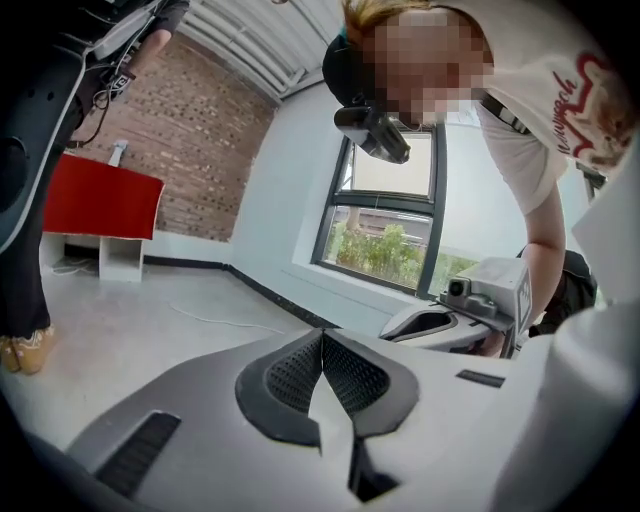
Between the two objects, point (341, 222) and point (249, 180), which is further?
point (249, 180)

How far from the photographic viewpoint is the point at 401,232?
3.685 feet

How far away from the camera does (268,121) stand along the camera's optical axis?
5.607 ft

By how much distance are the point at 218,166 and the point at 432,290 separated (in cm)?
245.0

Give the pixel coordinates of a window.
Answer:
(385, 239)

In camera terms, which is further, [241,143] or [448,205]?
[241,143]

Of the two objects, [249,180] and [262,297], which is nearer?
[262,297]

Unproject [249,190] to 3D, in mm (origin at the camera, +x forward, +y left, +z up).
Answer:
(1719, 933, 820)

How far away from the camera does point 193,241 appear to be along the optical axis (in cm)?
138.1

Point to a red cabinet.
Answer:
(101,204)

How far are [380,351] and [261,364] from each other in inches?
2.39

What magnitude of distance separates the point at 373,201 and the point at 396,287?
71.8cm

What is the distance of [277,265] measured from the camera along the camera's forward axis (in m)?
1.25

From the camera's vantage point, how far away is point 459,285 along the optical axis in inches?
5.21

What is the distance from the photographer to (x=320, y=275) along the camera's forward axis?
1.02 metres

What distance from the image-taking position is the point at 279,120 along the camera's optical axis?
1.67m

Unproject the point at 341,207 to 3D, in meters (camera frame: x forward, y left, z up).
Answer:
(1.429, -0.180, 0.465)

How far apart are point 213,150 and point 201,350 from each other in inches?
76.56

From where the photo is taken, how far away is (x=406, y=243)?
1.09 meters
